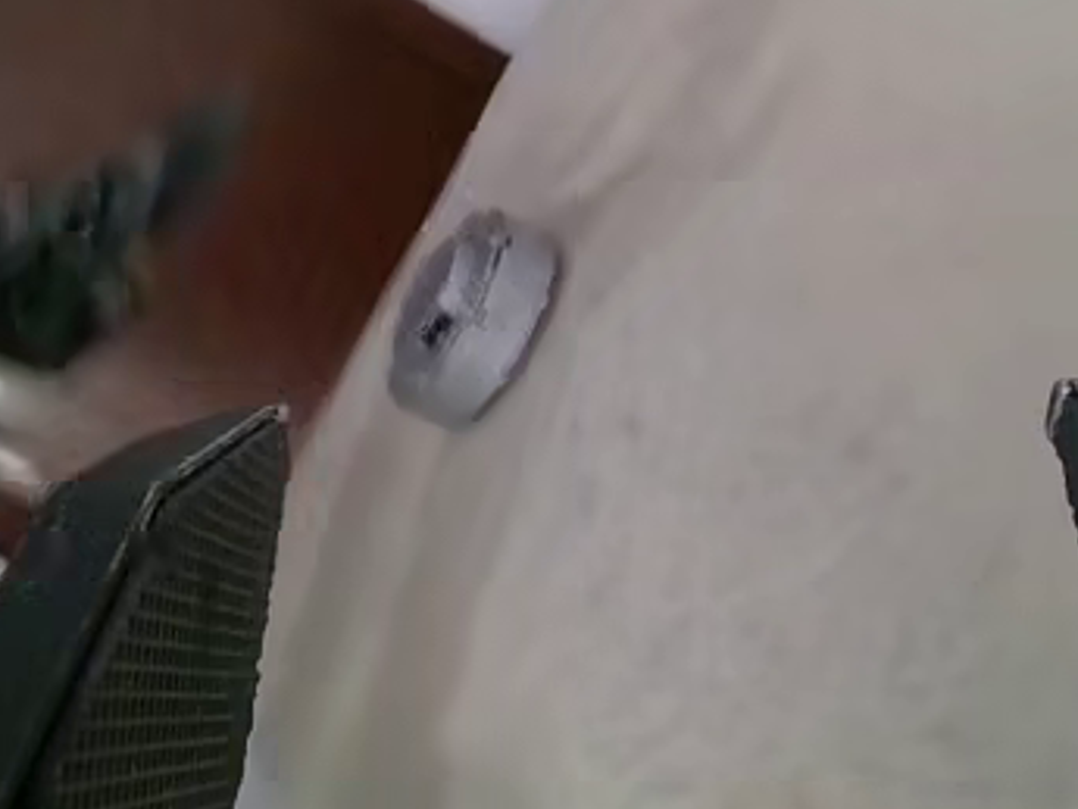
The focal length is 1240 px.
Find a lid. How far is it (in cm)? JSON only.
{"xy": [473, 317], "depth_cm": 51.0}
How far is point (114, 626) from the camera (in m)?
0.068
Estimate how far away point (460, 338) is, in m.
0.511
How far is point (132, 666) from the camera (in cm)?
7.0
